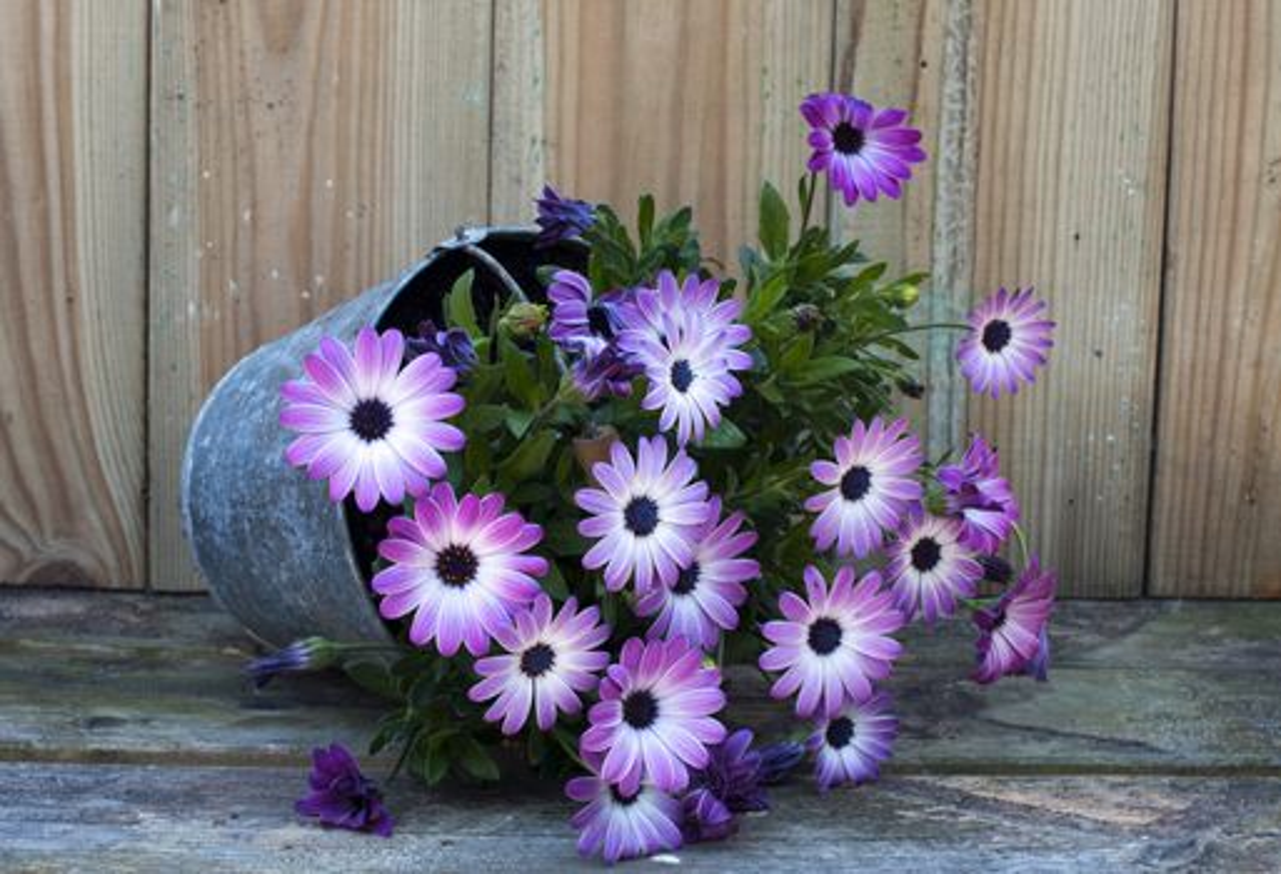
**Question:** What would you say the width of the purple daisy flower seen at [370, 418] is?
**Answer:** About 59 millimetres, judging by the image.

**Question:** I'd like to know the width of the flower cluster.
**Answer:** 283 millimetres wide.

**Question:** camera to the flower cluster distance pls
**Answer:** Roughly 899 millimetres.

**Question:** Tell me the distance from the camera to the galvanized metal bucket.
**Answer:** Roughly 986 millimetres.

